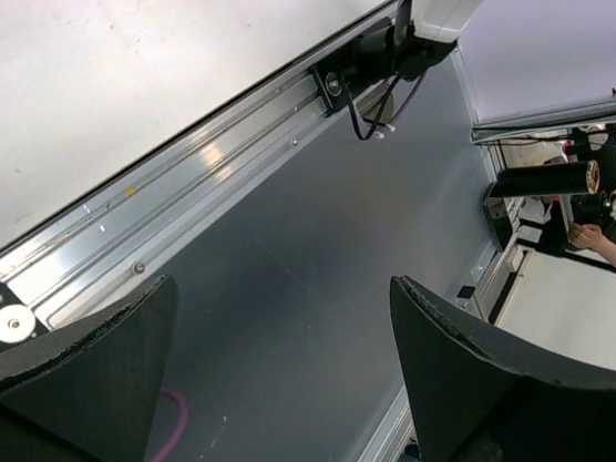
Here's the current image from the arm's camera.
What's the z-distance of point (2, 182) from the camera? About 0.330 meters from the camera.
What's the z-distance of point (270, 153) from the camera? About 0.516 meters from the camera.
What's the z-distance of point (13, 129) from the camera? About 0.335 meters from the camera.
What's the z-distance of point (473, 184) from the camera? About 0.869 meters from the camera.
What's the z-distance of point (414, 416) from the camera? About 0.121 meters from the camera.
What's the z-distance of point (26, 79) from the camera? About 0.340 meters from the camera.
